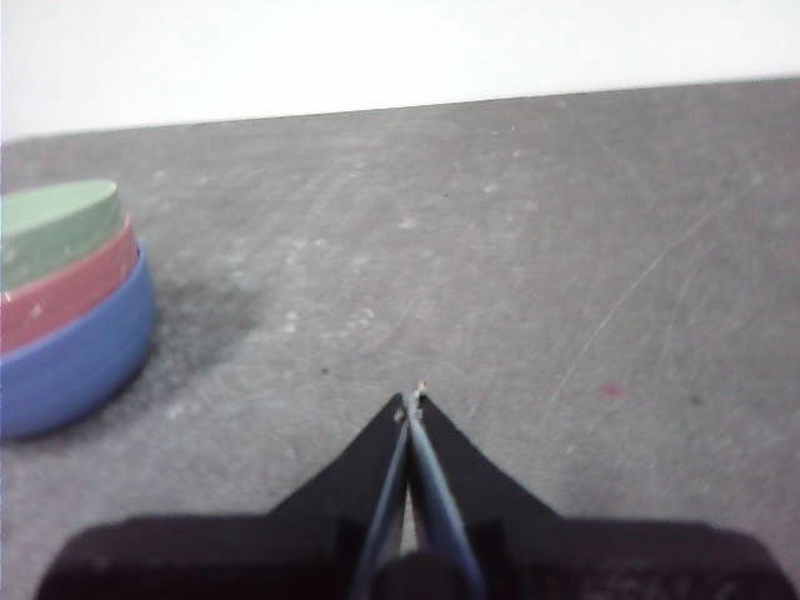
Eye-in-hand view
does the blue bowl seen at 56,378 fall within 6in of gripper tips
no
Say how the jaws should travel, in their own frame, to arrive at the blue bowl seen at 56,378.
left 6.8in, down 2.5in, forward 5.1in
